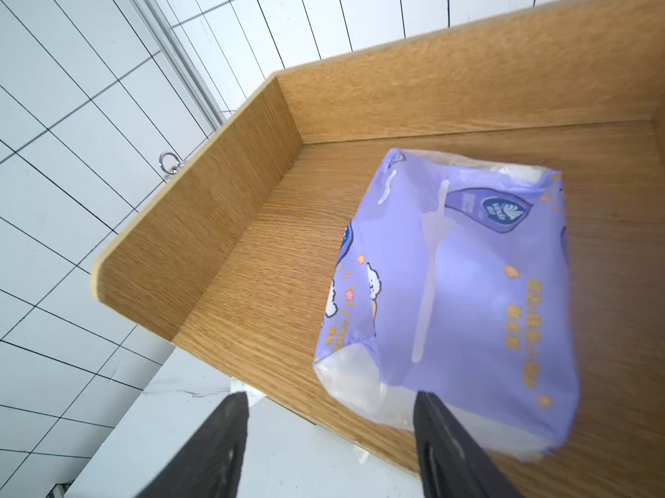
which nearer the purple tissue pack at pixel (482,279) vs the spot at (337,407) - The purple tissue pack at pixel (482,279).
the spot at (621,371) depth from viewpoint - 122 mm.
more distant of the spot at (193,189) / the spot at (57,43) - The spot at (57,43).
the spot at (476,277) distance to camera - 115 mm.
Euclidean distance the purple tissue pack at pixel (482,279) to the spot at (343,468) - 417 mm.
estimated 3D distance, the spot at (193,189) to the shelf at pixel (222,241) - 50 mm.
camera-to-shelf at pixel (222,241) distance - 262 mm.
the spot at (601,429) compared to the spot at (343,468), nearer - The spot at (601,429).
